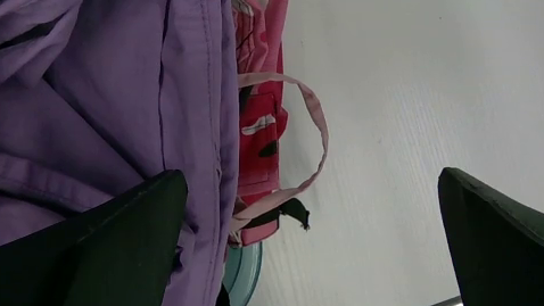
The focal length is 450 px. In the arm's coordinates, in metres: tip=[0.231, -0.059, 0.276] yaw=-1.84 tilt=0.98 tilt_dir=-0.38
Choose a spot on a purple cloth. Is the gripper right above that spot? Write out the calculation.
Purple cloth: pixel (88, 58)
Where the gripper would land: (275, 171)
Offset right in the image ≈ -0.083 m
Offset up in the image ≈ 0.046 m
Image right, in the arm's axes = (cos(yaw), sin(yaw)) = (cos(-1.84), sin(-1.84)) = (-0.266, -0.964)
Image up, in the arm's axes = (-sin(yaw), cos(yaw)) = (0.964, -0.266)
Move = offset right × image right + offset up × image up = -0.083 × (-0.266, -0.964) + 0.046 × (0.964, -0.266) = (0.066, 0.068) m
Goal = tip + move = (0.231, -0.059) + (0.066, 0.068) = (0.297, 0.009) m
Distance to move = √(0.066² + 0.068²) = 0.095 m
Lined up (within 0.02 m)? 0.095 ≥ 0.02, so no
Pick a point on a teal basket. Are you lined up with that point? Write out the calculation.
Teal basket: pixel (241, 271)
Where the gripper would land: (275, 171)
Offset right in the image ≈ -0.022 m
Offset up in the image ≈ -0.072 m
Image right, in the arm's axes = (cos(yaw), sin(yaw)) = (cos(-1.84), sin(-1.84)) = (-0.266, -0.964)
Image up, in the arm's axes = (-sin(yaw), cos(yaw)) = (0.964, -0.266)
Move = offset right × image right + offset up × image up = -0.022 × (-0.266, -0.964) + (-0.072) × (0.964, -0.266) = (-0.064, 0.040) m
Goal = tip + move = (0.231, -0.059) + (-0.064, 0.040) = (0.167, -0.019) m
Distance to move = √((-0.064)² + 0.040²) = 0.075 m
Lined up (within 0.02 m)? 0.075 ≥ 0.02, so no
